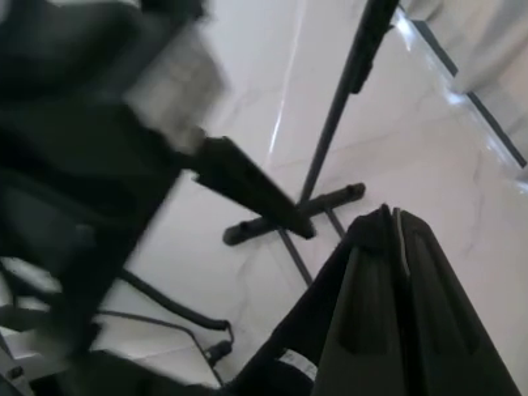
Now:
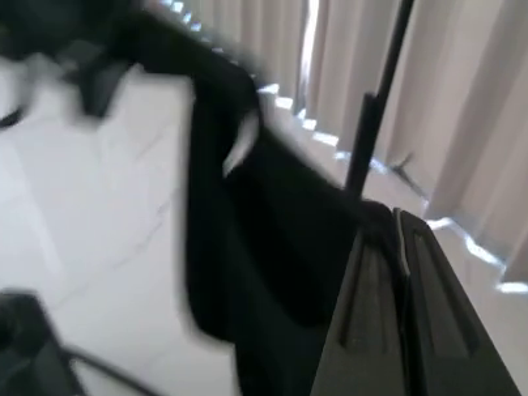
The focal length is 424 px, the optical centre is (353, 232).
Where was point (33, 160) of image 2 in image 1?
out of view
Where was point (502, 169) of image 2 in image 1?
out of view
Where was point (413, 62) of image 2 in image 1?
out of view
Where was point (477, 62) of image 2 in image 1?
out of view
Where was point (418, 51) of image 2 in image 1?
out of view
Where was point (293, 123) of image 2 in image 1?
out of view
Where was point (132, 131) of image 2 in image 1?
out of view
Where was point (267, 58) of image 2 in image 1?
out of view
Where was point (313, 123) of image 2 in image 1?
out of view
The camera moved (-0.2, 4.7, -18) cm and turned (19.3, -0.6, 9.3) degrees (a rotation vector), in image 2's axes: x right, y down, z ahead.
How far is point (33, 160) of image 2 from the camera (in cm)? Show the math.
In image 1: out of view, so can't triangulate
Estimated depth ≈ 155.0 cm
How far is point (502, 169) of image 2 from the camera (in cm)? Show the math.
In image 1: out of view, so can't triangulate
Estimated depth ≈ 151.3 cm
